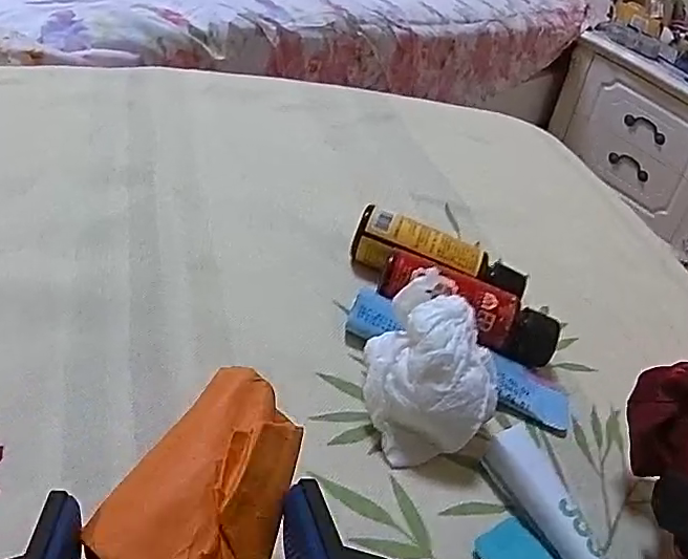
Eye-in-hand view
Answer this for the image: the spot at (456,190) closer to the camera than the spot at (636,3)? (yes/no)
yes
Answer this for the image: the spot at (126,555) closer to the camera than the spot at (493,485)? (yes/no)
yes
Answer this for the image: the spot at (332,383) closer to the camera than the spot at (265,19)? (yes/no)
yes
